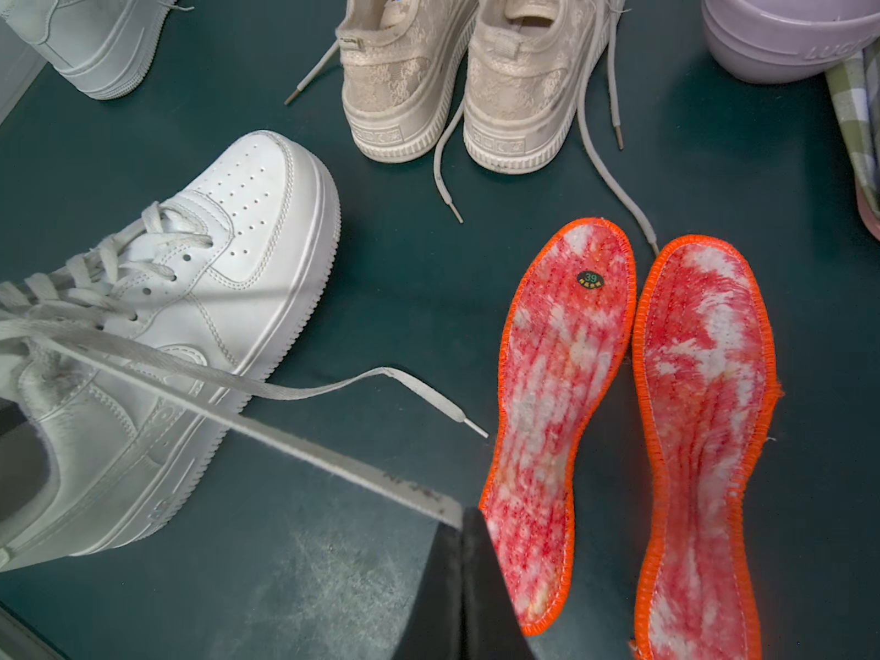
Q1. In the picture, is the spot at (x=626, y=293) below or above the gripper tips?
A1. above

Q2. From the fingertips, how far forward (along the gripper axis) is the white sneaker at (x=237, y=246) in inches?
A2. roughly 6.2 inches

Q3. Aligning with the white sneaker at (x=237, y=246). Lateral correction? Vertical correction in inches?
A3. left 5.3 inches, up 1.1 inches

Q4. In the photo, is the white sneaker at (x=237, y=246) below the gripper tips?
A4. no

